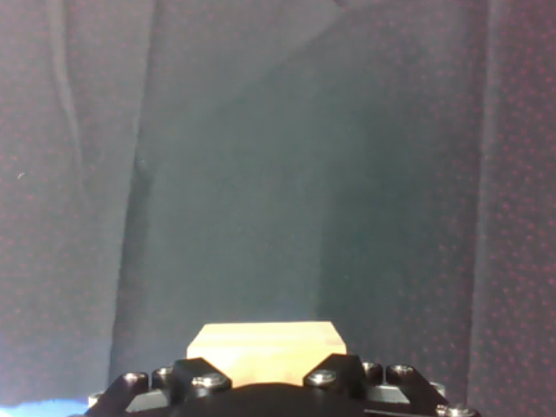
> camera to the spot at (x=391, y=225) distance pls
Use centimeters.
35.3 cm.
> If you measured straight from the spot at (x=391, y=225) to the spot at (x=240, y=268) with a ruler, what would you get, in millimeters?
96 mm.
